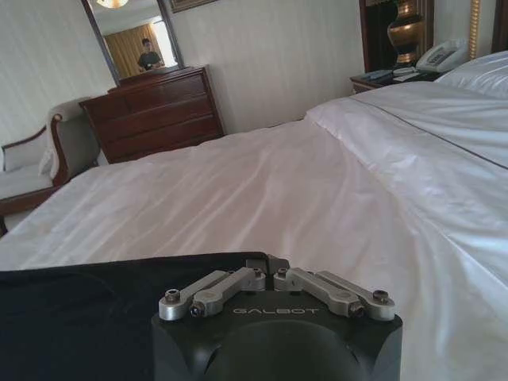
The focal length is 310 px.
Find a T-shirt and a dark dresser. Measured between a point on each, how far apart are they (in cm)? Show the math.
T-shirt: at (151, 59), depth ≈ 301.1 cm
Dark dresser: at (161, 113), depth ≈ 280.6 cm
Offset in the image plane ≈ 60.6 cm
Depth offset = 301.1 − 280.6 = 20.5 cm
Distance = √(offset in the image plane² + depth offset²) = √(60.6² + 20.5²) = 64.0 cm
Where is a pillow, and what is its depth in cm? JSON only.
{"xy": [484, 75], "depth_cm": 115.9}
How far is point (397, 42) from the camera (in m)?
1.920
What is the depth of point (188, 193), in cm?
93.6
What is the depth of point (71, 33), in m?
2.884
